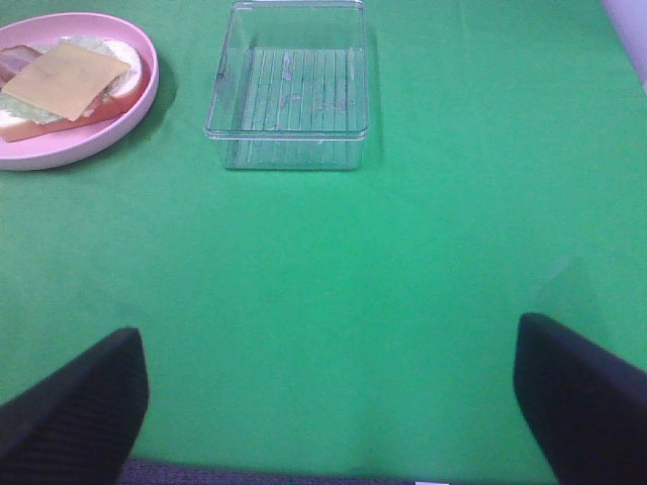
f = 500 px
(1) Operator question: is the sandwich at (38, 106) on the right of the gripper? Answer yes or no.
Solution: no
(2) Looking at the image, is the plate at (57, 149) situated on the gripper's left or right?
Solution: For the plate at (57, 149), it's left.
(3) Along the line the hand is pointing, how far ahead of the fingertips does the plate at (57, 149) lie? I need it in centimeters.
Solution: 32.2 cm along the approach axis.
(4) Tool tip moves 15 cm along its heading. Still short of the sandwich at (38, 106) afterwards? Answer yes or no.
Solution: yes
